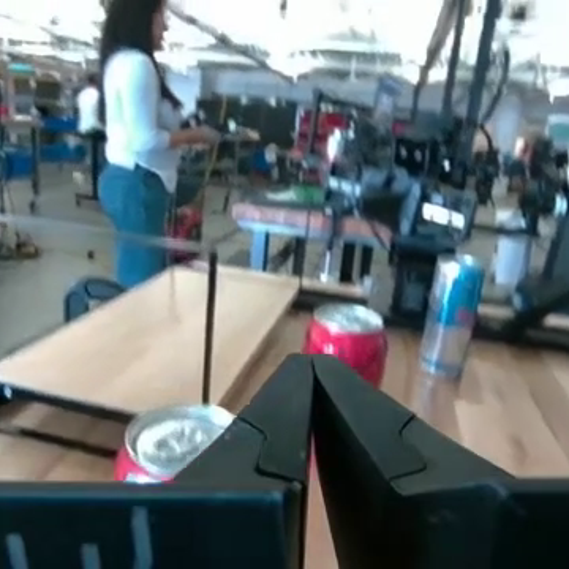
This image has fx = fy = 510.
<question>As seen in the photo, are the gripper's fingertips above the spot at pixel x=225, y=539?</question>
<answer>Yes</answer>
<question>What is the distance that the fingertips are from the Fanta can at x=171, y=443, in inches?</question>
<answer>Roughly 5.2 in</answer>
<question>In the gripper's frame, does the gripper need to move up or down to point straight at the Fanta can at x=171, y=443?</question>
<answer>Down</answer>
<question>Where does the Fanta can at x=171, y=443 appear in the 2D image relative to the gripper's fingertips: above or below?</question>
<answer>Below</answer>
